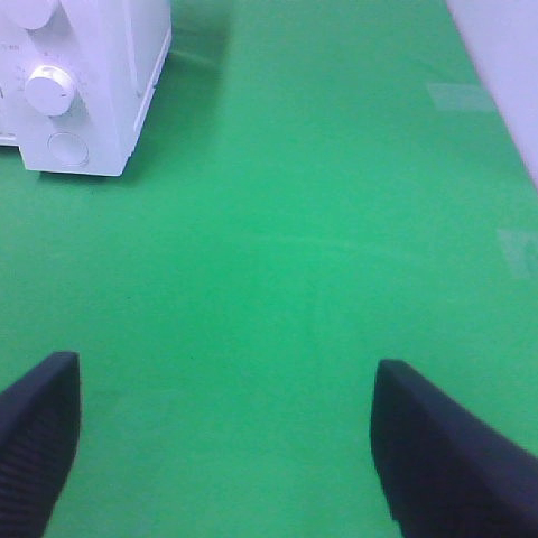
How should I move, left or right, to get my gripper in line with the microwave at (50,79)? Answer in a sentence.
The microwave at (50,79) lies to the gripper's left.

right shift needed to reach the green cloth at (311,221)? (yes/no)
yes

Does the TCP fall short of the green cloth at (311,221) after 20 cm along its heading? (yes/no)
yes

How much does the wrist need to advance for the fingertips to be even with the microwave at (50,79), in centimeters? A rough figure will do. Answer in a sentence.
The along-axis distance from the fingertips to the microwave at (50,79) works out to 36 cm.

